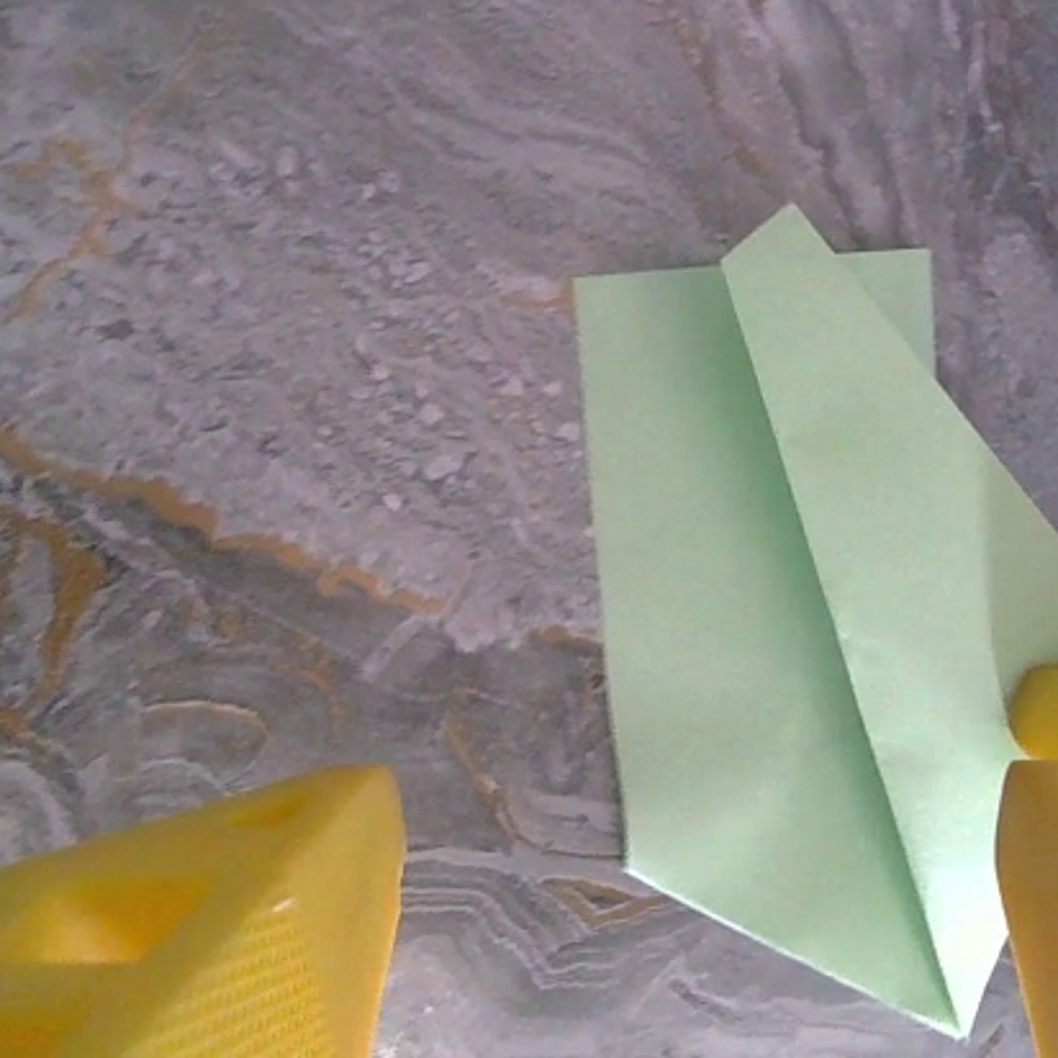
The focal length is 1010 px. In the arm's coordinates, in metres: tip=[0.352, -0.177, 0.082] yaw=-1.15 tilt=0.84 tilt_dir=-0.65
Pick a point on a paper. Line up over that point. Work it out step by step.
Paper: at (774, 599)
Spot straight below the gripper: (365, 667)
Error right in the picture ≈ 0.083 m
Error up in the picture ≈ -0.004 m
Picture right, in the arm's axes = (cos(yaw), sin(yaw)) = (cos(-1.15), sin(-1.15)) = (0.408, -0.913)
Picture up, in the arm's axes = (-sin(yaw), cos(yaw)) = (0.913, 0.408)
Move = error right × picture right + error up × picture up = 0.083 × (0.408, -0.913) + (-0.004) × (0.913, 0.408) = (0.030, -0.077) m
New position = tip + move = (0.352, -0.177) + (0.030, -0.077) = (0.382, -0.254) m
Distance to move = √(0.030² + (-0.077)²) = 0.083 m
Lined up before moving (within 0.02 m)? 0.083 ≥ 0.02, so no
